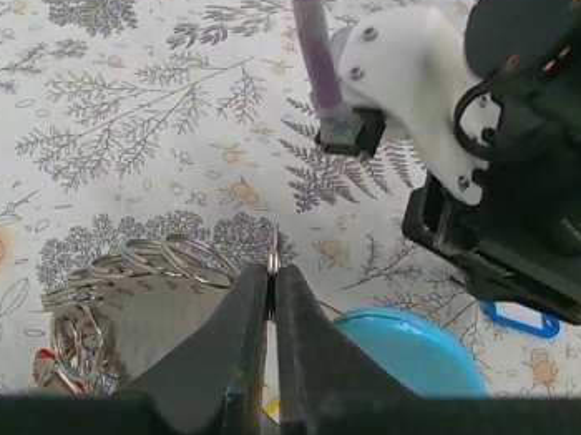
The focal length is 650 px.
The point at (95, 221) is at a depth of 12.8 inches.
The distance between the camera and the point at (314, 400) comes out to 3.0 inches.
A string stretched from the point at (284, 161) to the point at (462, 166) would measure 6.1 inches.
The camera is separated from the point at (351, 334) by 6.2 inches.
